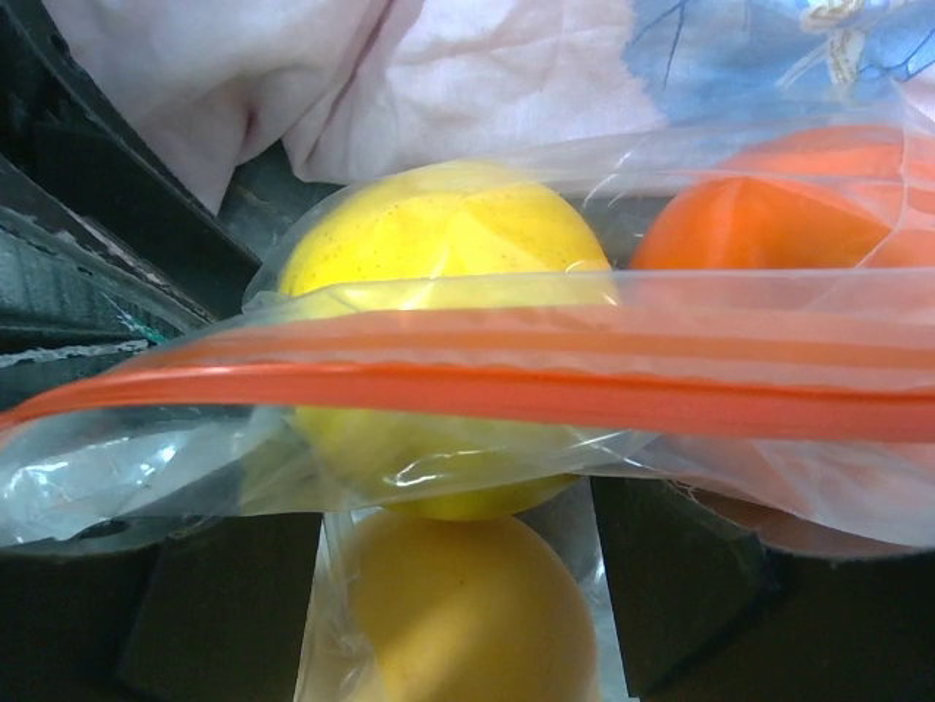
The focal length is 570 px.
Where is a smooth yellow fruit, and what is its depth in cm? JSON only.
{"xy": [472, 613], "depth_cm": 11.8}
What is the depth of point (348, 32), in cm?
14.4
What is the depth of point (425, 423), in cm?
9.5
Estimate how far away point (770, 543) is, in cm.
6.5
